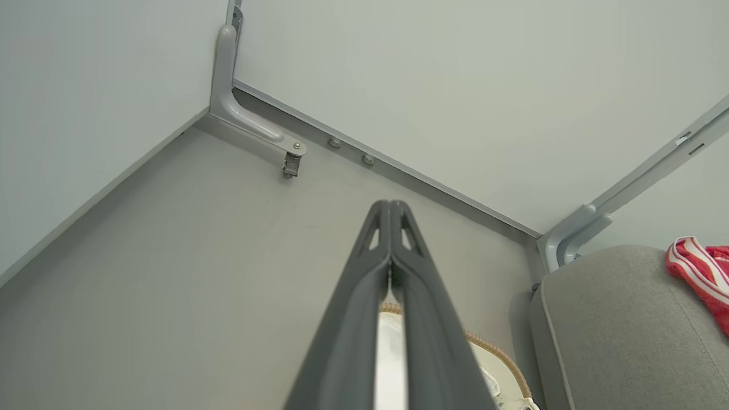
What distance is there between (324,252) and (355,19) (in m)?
0.487

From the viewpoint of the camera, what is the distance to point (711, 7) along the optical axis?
1.602 ft

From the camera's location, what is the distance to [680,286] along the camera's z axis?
455 millimetres

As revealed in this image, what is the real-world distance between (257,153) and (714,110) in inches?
40.51

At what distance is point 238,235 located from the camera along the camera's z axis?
607 millimetres

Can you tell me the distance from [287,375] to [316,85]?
2.022ft

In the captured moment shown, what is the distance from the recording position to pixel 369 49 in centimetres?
67.6

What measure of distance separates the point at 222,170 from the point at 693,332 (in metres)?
0.889

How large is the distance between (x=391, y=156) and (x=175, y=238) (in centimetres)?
52.6

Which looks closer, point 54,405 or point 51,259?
point 54,405

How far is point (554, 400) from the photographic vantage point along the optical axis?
0.530 m

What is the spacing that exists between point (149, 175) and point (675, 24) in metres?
1.039

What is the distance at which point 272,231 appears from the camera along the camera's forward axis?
64.4 centimetres

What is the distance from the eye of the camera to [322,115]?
31.46 inches

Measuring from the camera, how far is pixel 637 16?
1.738ft

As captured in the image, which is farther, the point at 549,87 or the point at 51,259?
the point at 549,87

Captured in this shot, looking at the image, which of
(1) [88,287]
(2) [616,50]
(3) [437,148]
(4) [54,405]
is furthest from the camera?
(3) [437,148]

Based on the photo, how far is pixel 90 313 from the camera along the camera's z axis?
17.05 inches

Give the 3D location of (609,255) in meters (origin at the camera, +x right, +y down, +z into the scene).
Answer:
(0.481, 0.099, 0.569)

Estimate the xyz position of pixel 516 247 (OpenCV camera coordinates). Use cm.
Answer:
(47.7, 13.3, 94.2)

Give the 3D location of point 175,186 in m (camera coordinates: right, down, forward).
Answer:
(-0.371, -0.037, 0.626)

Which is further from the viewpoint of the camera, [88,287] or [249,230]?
[249,230]

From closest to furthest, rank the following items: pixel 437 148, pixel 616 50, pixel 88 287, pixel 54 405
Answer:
pixel 54 405 → pixel 88 287 → pixel 616 50 → pixel 437 148
